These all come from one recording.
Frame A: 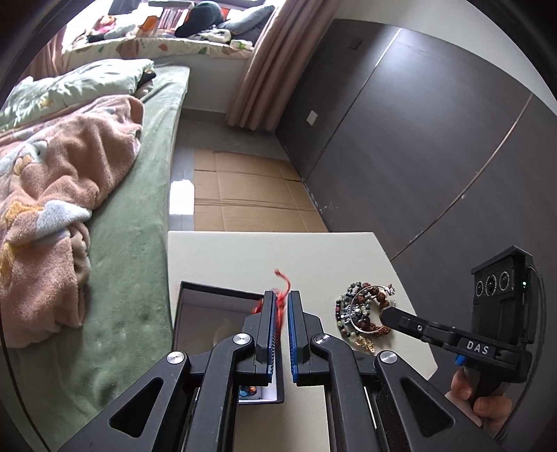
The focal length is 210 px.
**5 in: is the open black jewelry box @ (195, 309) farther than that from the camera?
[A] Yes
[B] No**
A

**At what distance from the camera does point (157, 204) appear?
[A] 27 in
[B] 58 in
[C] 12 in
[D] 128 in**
C

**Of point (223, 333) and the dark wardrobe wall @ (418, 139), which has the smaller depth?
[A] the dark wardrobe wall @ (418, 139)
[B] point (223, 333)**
B

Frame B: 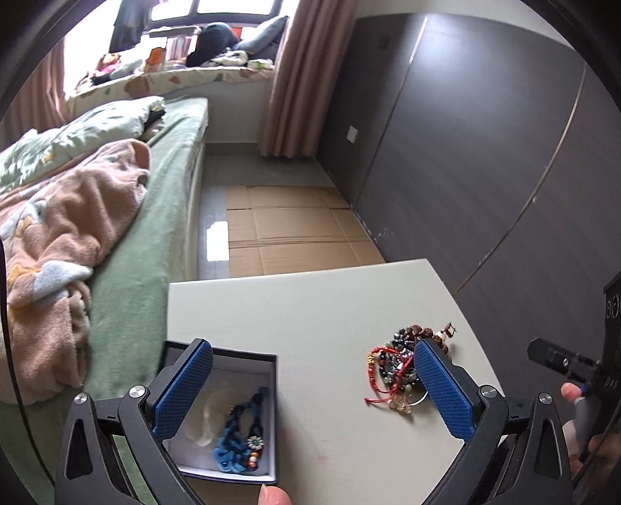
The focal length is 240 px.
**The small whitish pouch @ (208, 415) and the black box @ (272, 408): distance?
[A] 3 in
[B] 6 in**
A

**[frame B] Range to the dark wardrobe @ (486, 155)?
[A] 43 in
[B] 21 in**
B

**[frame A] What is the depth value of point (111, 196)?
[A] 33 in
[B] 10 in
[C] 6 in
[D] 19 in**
B

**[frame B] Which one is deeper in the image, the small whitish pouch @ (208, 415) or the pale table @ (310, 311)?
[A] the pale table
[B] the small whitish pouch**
A

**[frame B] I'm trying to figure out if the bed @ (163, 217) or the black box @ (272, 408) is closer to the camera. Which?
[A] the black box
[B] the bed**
A

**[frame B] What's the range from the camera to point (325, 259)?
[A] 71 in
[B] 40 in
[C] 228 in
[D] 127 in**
B

